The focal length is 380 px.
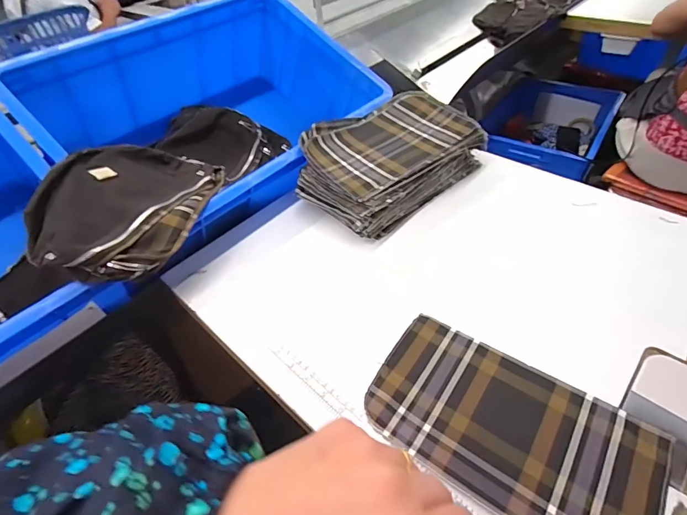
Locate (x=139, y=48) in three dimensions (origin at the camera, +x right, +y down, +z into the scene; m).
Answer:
(-0.346, -0.355, 0.653)

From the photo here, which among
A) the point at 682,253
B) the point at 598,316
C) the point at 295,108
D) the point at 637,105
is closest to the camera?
the point at 598,316

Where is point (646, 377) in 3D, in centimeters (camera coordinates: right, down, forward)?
(29.5, 11.7, 37.5)

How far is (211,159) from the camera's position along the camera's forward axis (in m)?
0.689

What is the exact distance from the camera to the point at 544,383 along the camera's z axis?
1.257 feet

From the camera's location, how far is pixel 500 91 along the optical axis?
4.508 ft

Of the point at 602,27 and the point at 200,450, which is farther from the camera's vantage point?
the point at 602,27

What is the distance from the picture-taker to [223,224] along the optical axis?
588 millimetres

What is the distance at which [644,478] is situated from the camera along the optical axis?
0.318 meters

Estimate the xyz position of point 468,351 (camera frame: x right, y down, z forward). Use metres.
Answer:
(0.134, 0.101, 0.415)

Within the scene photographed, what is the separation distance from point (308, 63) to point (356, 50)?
0.307 metres

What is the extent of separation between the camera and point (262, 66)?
0.867m

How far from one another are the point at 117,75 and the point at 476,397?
2.421 feet

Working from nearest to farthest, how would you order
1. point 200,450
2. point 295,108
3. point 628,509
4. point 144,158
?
point 200,450 → point 628,509 → point 144,158 → point 295,108

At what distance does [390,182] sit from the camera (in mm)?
533

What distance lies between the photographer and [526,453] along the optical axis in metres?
0.342

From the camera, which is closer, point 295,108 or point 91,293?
point 91,293

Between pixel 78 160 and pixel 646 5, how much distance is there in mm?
1324

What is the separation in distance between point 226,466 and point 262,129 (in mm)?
634

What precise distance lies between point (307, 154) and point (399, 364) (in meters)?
0.330

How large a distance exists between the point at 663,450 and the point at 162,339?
0.863 meters

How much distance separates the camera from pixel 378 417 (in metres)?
0.370

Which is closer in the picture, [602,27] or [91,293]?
[91,293]
